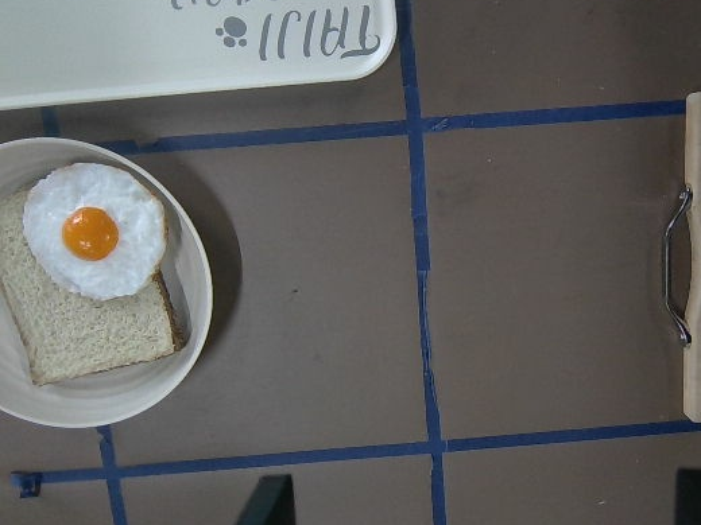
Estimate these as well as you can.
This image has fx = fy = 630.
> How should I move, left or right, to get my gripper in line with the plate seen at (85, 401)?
Left
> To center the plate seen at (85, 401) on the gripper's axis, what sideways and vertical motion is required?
Left 10.2 inches / down 2.9 inches
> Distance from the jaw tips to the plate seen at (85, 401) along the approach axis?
10.8 inches
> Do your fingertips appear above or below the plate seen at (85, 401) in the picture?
Below
